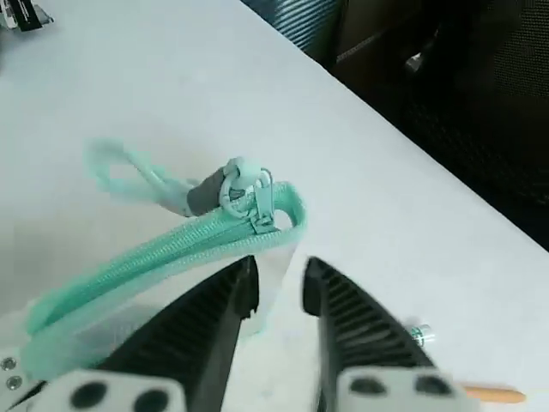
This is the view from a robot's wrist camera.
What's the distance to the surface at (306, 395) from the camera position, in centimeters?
approximately 32.9 centimeters
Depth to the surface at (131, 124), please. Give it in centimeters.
approximately 42.4 centimeters
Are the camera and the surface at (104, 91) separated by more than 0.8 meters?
no
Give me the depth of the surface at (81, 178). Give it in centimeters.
approximately 38.7 centimeters
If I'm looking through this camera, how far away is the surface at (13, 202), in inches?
approximately 14.4 inches
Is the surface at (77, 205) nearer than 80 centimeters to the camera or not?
yes
